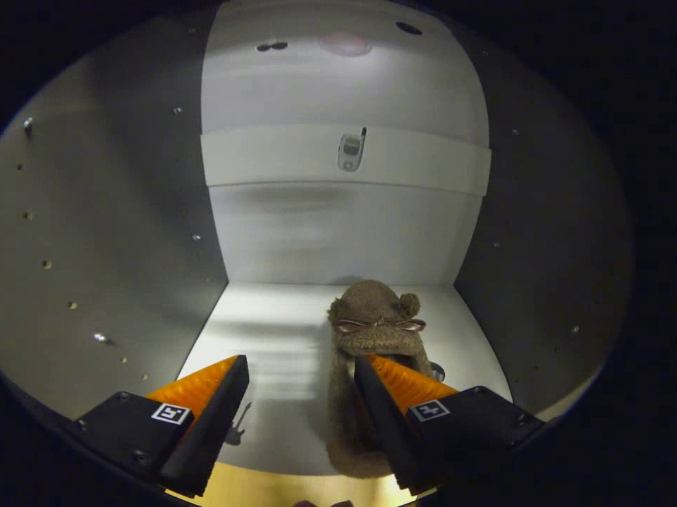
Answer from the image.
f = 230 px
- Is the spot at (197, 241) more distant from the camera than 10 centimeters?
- Yes
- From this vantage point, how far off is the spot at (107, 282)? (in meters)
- 0.093 meters from the camera.
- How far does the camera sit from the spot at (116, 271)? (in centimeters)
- The camera is 10.2 centimeters from the spot at (116, 271).
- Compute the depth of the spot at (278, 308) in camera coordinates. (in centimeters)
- The camera is 27.7 centimeters from the spot at (278, 308).
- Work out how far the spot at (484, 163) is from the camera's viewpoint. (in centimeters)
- About 23.0 centimeters from the camera.
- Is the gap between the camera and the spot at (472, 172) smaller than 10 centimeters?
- No
